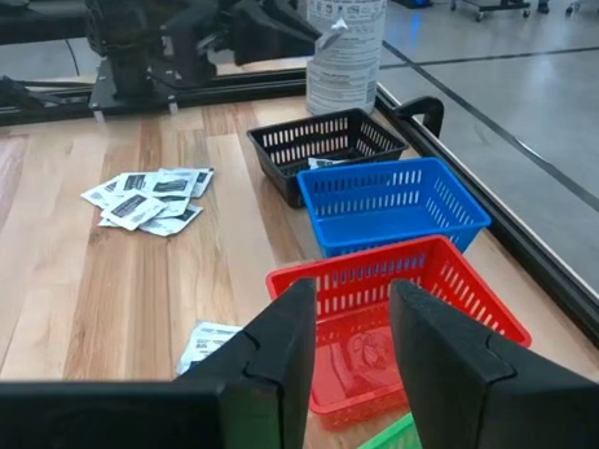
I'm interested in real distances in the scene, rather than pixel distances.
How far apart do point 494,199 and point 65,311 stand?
1.397ft

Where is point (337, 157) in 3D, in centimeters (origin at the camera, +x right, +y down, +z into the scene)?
(4.9, -8.7, 54.1)

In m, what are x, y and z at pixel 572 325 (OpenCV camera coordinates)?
(0.225, 0.083, 0.335)

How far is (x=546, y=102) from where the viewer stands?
2560 mm

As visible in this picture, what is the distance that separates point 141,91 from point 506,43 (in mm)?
3693

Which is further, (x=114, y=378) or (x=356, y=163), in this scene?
(x=356, y=163)

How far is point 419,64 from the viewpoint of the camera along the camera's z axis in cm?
309.0

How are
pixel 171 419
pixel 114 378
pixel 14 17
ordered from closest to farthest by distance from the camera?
pixel 171 419
pixel 114 378
pixel 14 17

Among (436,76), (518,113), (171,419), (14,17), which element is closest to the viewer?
(171,419)

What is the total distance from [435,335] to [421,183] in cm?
38.4

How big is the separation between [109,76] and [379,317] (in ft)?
1.837

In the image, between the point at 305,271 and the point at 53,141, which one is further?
the point at 53,141

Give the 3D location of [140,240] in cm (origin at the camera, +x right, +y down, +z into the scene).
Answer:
(-15.8, 1.5, 42.4)

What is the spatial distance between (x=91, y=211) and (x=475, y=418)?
47.3 centimetres

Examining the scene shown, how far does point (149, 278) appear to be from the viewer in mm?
384

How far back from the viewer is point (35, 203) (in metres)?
0.471

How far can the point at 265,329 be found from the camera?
0.249 ft

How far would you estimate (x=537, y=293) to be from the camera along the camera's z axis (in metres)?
0.363

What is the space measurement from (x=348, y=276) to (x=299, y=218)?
0.441 ft

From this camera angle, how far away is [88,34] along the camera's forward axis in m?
0.580

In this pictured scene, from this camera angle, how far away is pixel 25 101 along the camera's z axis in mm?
609

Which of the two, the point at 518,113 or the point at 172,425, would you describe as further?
the point at 518,113

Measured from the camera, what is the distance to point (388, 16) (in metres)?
4.125
